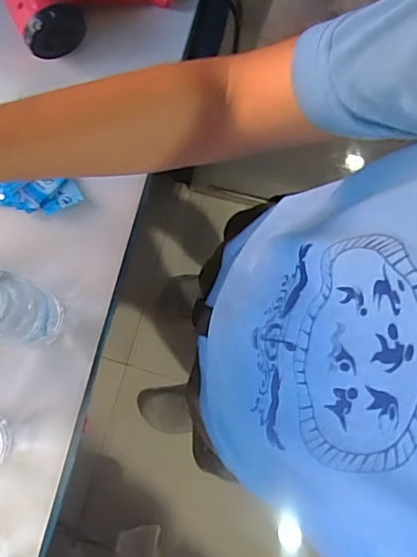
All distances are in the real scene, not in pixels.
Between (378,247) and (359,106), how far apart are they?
79 mm

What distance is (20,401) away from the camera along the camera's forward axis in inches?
21.66

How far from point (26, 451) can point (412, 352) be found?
0.414 meters

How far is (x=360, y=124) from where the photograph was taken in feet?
0.988

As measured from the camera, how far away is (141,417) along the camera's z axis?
1.412 m

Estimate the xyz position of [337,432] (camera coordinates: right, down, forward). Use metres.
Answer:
(0.072, 0.087, 0.326)

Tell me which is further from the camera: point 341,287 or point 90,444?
point 90,444

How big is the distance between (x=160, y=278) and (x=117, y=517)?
24.60 inches

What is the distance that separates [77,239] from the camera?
58.1 centimetres

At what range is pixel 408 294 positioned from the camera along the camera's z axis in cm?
28.6

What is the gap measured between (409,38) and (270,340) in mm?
228

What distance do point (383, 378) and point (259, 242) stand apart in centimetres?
21.9

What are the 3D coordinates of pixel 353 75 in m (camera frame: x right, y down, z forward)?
(0.075, -0.106, 0.278)

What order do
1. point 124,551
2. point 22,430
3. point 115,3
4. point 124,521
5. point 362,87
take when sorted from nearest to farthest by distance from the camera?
point 362,87
point 22,430
point 115,3
point 124,551
point 124,521

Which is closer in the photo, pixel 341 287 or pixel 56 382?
pixel 341 287

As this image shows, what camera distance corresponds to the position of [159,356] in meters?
1.464

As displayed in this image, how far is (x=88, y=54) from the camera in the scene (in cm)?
63.2

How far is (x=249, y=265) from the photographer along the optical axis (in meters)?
0.494

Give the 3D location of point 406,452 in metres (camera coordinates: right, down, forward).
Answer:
(0.092, 0.081, 0.272)

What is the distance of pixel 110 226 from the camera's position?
0.576 m

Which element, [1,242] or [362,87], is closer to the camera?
[362,87]

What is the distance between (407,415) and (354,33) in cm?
19.6

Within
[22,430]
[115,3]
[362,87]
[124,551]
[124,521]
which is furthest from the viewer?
[124,521]
